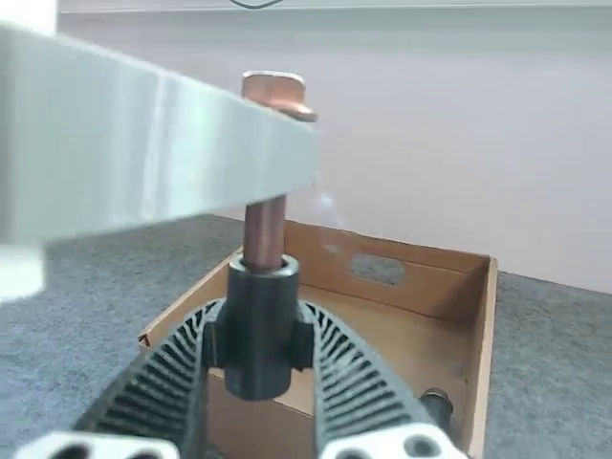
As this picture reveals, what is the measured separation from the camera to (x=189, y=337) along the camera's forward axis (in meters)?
0.105

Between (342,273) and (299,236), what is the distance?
2.05 inches

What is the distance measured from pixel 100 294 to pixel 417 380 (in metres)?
0.301

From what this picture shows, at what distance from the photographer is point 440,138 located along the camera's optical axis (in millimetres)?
409

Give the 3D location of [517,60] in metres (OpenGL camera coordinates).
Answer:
(0.169, 0.140, -0.357)

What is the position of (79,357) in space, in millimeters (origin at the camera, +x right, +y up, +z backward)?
(-180, -98, -335)

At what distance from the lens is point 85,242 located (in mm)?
520

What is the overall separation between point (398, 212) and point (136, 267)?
0.941 feet

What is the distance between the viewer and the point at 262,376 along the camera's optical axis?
112mm

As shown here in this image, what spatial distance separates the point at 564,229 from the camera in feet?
1.311

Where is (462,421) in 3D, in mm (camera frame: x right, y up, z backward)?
(96, -123, -277)

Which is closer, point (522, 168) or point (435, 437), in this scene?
point (435, 437)

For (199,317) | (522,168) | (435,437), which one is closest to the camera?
(435,437)

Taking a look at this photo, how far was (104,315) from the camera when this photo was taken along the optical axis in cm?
38.4

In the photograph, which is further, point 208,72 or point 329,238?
point 208,72

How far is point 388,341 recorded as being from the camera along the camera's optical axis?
0.352m

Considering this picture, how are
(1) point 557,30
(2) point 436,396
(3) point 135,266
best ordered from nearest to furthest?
(2) point 436,396
(1) point 557,30
(3) point 135,266

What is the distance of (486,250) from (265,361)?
37.8 centimetres

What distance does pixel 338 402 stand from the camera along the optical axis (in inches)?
3.40

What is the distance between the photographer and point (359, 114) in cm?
43.0

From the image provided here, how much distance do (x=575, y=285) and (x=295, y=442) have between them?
338mm

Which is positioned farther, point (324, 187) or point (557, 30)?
point (324, 187)

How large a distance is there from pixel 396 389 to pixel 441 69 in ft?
1.166
